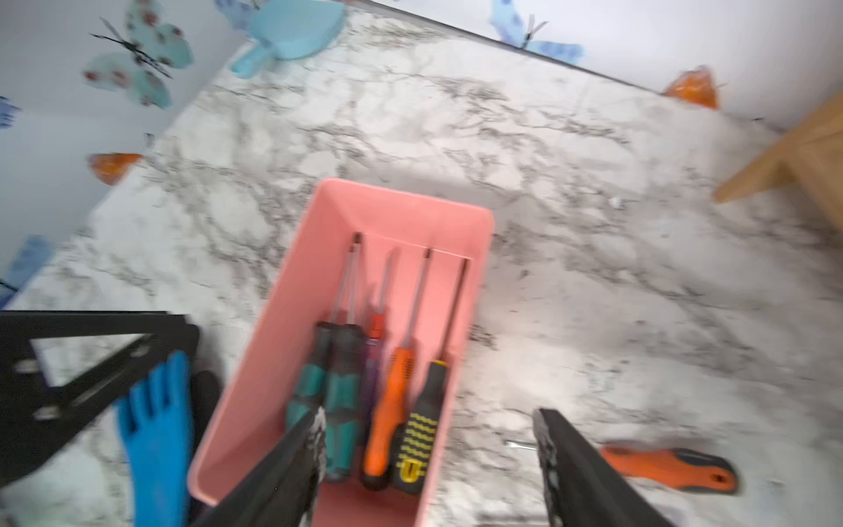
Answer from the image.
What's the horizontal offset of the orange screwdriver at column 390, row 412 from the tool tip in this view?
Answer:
The left/right gap between the gripper fingers and the orange screwdriver at column 390, row 412 measures 0.027 metres left.
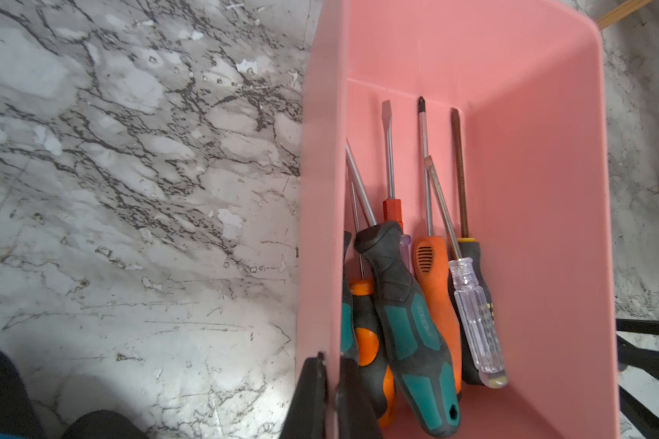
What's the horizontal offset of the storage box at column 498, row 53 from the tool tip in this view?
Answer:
The left/right gap between the gripper fingers and the storage box at column 498, row 53 measures 0.103 metres right.
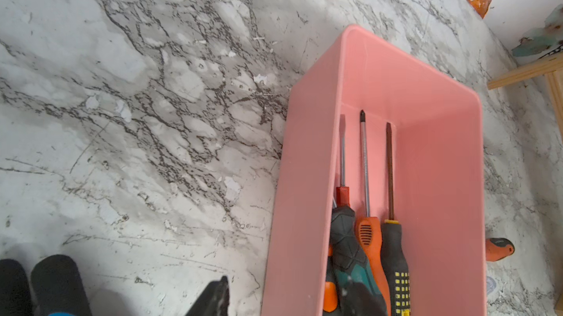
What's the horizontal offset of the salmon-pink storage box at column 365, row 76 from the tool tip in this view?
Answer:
The left/right gap between the gripper fingers and the salmon-pink storage box at column 365, row 76 measures 0.067 metres right.
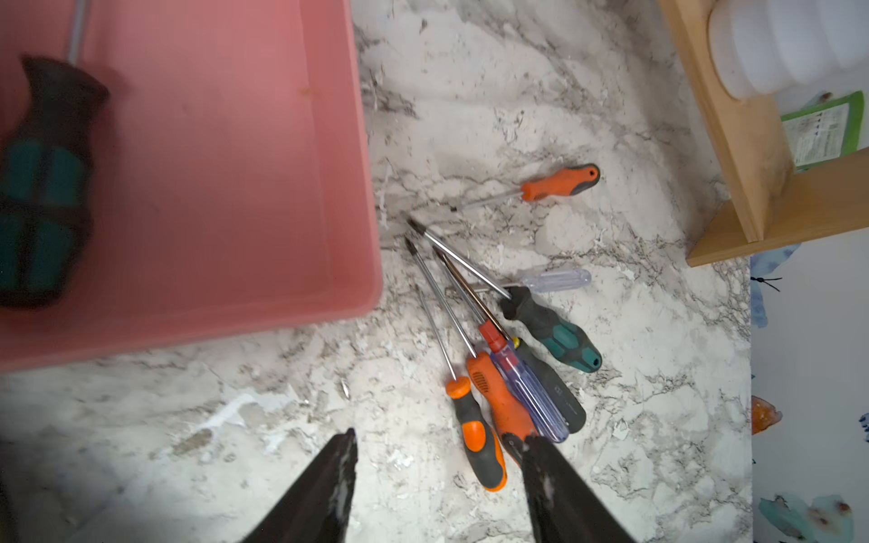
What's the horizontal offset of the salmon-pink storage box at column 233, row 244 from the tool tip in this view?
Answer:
The left/right gap between the gripper fingers and the salmon-pink storage box at column 233, row 244 measures 0.120 metres left.
